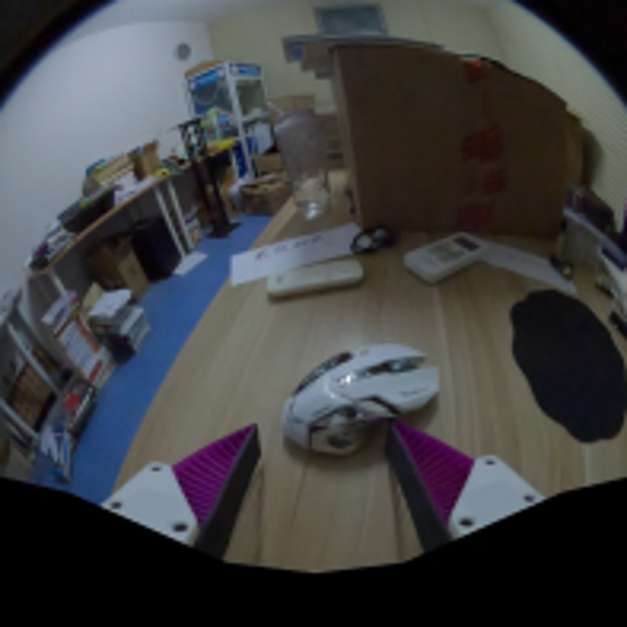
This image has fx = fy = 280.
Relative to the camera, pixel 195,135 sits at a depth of 76.8 inches.
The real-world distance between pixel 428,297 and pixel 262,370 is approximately 7.9 inches.
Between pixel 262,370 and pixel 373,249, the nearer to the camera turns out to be pixel 262,370.
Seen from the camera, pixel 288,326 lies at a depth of 12.0 inches.
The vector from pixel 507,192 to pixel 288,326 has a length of 15.9 inches.
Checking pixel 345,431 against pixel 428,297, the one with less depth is pixel 345,431.
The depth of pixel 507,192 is 13.2 inches.
